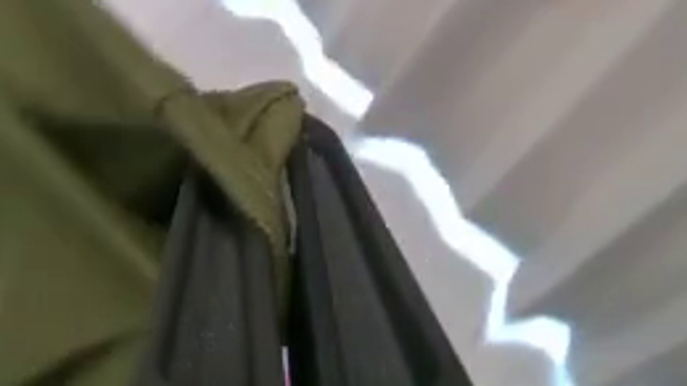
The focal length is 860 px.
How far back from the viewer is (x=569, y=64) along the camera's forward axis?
1.416 metres

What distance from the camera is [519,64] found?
1480 mm

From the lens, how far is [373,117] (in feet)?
5.377

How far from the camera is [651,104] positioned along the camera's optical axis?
135.9 cm

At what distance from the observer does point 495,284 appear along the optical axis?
5.290ft

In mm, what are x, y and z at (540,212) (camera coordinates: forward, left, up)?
(1547, -325, -32)

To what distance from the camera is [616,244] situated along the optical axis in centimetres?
141.6

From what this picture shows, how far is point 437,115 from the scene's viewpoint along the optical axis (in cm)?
161.6

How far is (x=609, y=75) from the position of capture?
137.4 cm

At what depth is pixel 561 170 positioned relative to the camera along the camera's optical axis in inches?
58.55
